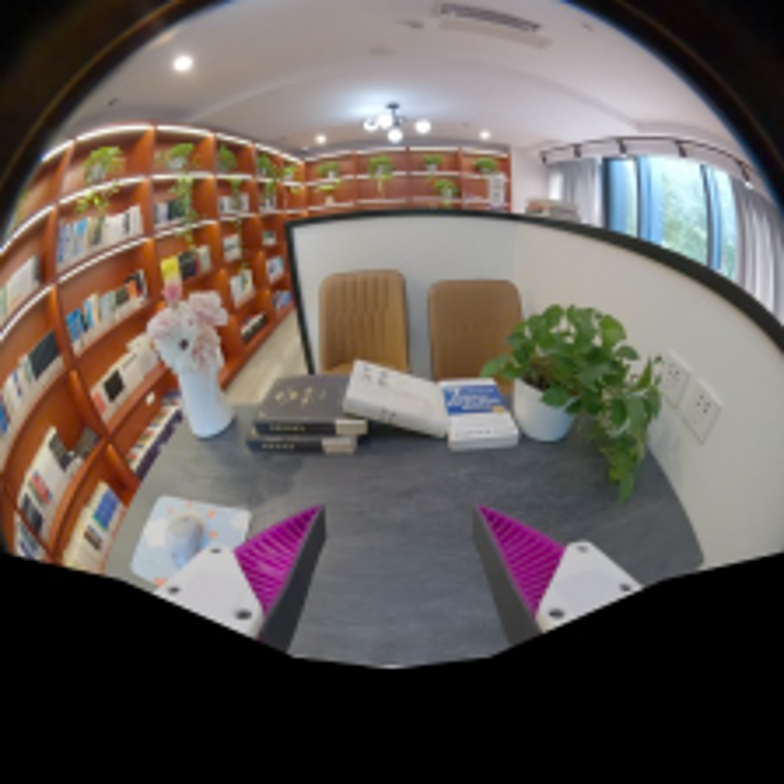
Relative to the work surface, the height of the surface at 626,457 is 6 cm.
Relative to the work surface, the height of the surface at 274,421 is 6 cm.
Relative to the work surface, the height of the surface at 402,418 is 6 cm.
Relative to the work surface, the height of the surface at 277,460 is 0 cm.
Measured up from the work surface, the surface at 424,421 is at 4 cm.
